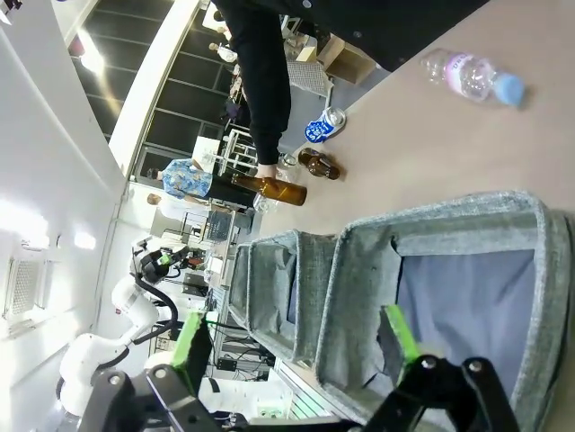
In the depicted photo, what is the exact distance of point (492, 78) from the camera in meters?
0.279

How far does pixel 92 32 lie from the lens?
4.846 metres

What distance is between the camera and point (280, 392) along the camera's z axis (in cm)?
95.1

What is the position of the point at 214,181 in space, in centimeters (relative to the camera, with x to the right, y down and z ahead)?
(-105.6, -58.3, 452.3)

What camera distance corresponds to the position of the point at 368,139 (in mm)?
588

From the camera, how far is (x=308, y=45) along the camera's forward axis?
3096 millimetres

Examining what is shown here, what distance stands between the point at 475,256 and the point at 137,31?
6.986 metres

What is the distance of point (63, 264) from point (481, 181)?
4.226m

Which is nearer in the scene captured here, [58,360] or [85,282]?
[58,360]

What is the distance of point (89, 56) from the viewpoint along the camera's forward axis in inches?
175.96

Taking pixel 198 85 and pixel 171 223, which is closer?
pixel 171 223

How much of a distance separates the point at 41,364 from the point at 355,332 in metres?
3.955

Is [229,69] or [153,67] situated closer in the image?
[153,67]

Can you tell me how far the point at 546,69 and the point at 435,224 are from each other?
0.222 m

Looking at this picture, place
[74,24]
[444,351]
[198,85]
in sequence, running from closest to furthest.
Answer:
[444,351]
[74,24]
[198,85]

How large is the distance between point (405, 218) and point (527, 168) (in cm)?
14.2

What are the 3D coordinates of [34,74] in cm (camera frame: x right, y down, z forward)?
(-194.8, -113.5, 174.5)

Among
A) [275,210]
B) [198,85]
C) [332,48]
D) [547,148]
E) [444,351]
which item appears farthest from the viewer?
[198,85]

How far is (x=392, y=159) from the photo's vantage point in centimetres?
49.8

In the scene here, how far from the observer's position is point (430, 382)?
9.0cm

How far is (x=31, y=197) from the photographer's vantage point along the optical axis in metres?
2.279

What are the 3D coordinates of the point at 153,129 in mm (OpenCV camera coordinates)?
(-2640, -1817, 5789)

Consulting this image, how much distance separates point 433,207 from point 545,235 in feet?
0.380
